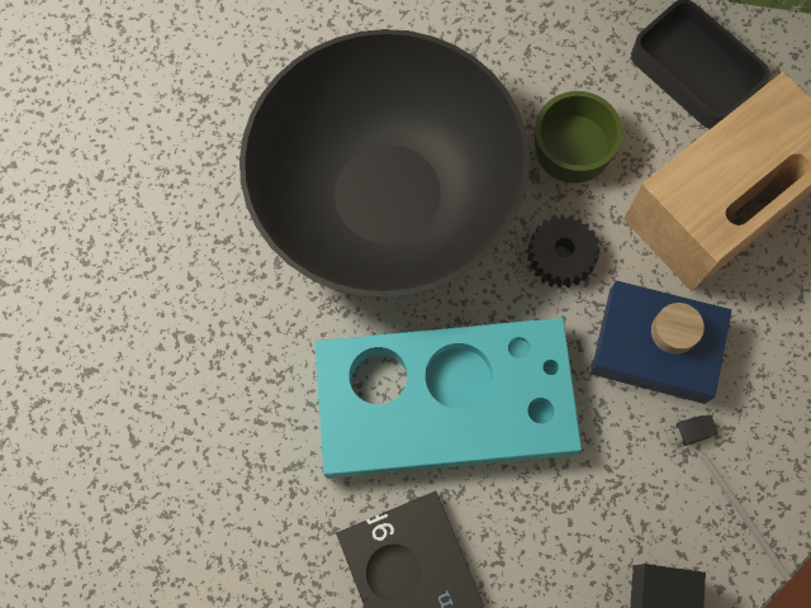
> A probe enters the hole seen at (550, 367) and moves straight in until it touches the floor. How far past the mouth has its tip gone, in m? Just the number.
0.01
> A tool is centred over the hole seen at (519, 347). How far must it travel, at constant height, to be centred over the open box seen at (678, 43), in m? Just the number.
0.21
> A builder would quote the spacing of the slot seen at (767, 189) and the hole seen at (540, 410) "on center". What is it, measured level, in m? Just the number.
0.16
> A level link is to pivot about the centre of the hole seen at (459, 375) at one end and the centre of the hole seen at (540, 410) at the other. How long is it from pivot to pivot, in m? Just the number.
0.05
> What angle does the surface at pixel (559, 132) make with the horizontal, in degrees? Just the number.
0
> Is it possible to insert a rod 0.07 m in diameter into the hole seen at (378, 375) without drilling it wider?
No.
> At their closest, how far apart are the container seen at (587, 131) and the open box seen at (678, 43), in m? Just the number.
0.04
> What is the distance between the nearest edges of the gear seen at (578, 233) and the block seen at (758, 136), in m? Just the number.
0.02
